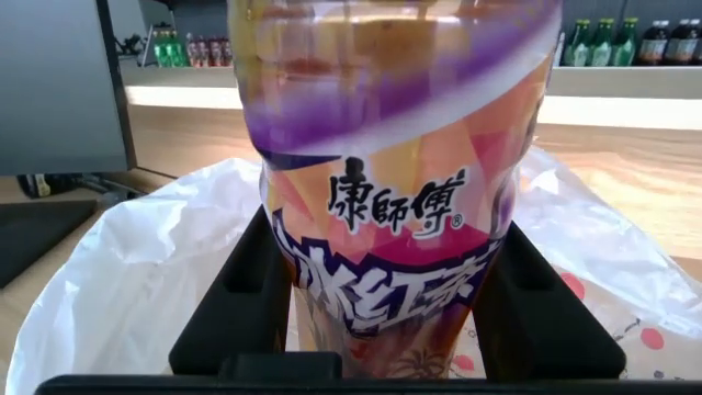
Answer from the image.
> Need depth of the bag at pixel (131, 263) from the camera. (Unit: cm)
The bag at pixel (131, 263) sits about 16.5cm away.
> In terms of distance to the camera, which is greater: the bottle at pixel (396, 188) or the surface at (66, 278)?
The surface at (66, 278), by depth.
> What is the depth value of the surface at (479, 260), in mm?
The depth is 81mm.
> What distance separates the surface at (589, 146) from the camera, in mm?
The camera is 335mm from the surface at (589, 146).
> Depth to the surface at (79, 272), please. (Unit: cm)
15.2cm or so.
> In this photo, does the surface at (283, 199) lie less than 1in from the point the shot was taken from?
No
